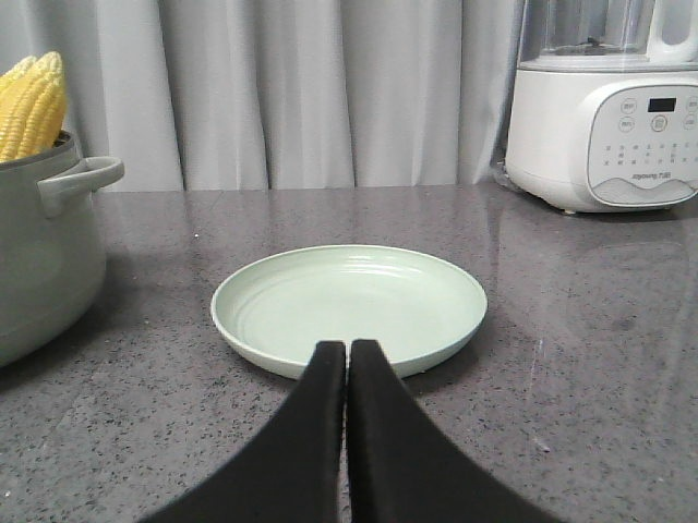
Operator: how far sideways is the corn at <33, 102> from the tool tip
Report lengths in inches. Tell me briefly.
Robot: 9 inches to the left to line up with the corn at <33, 102>.
Operator: Is the pot at <51, 251> less than 22 inches from the gripper's fingertips?
Robot: yes
Operator: How far does the corn at <33, 102> lie from the point of view of this shot, in inches? Tell me briefly.
Robot: Around 15 inches.
Operator: What is the up/down distance the TCP must travel in the tool frame to align with the corn at <33, 102>, in inches? Tell me briefly.
Robot: Just 1 inch up.
